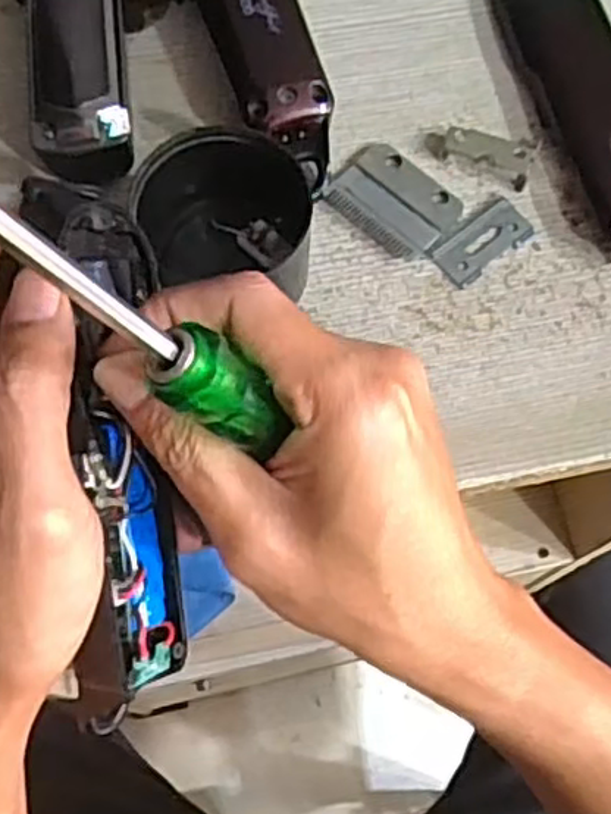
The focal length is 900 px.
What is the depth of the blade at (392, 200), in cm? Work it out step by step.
Edge pixels: (343, 164), (442, 241)
True span ~ 4.9 cm
Apparent span = sqrt((442 - 343)**2 + (241 - 164)**2) = 125 px
Distance from the camera = focal length * true span / apparent span = 900 * 4.9 / 125 = 35.3 cm
